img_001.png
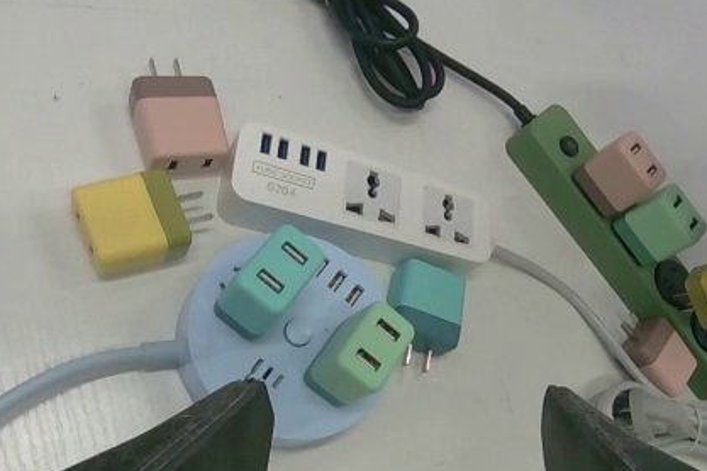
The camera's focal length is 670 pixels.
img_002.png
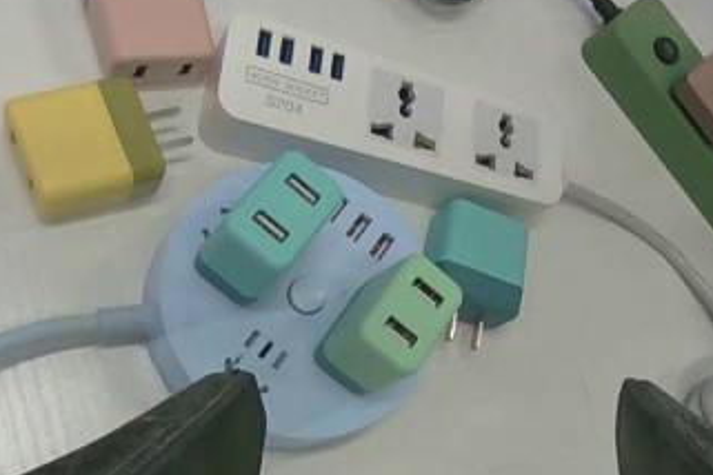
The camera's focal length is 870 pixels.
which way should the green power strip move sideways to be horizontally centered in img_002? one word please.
Left.
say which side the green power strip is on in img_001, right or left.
Right.
